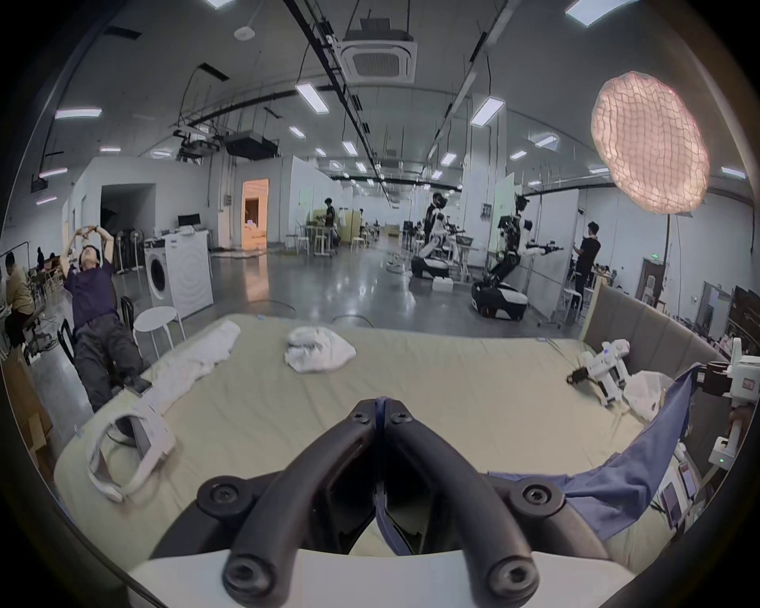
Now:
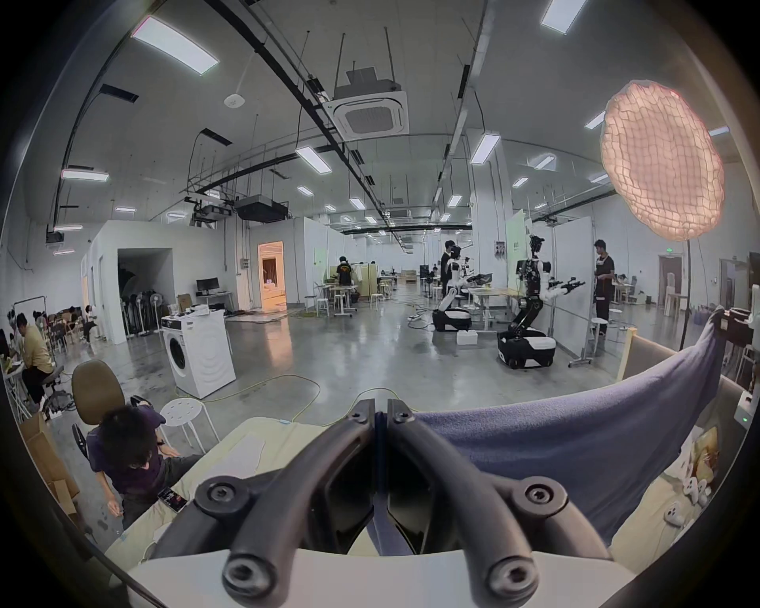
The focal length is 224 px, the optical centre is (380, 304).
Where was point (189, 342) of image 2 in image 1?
[171, 262]
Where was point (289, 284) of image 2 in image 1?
[270, 224]
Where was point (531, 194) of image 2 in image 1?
[527, 169]
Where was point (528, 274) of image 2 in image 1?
[509, 229]
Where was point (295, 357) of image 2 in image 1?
[272, 290]
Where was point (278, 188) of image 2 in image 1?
[270, 126]
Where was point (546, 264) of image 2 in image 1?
[528, 222]
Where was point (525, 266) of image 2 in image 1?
[507, 222]
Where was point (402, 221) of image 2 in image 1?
[392, 173]
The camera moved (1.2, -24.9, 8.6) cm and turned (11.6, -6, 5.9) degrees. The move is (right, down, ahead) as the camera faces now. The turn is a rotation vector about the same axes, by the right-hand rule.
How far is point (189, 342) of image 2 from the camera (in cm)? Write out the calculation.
Same point in image 1: (171, 262)
Lens distortion: too large to triangulate
Estimated depth ≈ 161.1 cm
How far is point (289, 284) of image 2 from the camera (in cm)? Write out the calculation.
Same point in image 1: (270, 224)
Lens distortion: too large to triangulate
Estimated depth ≈ 669.3 cm
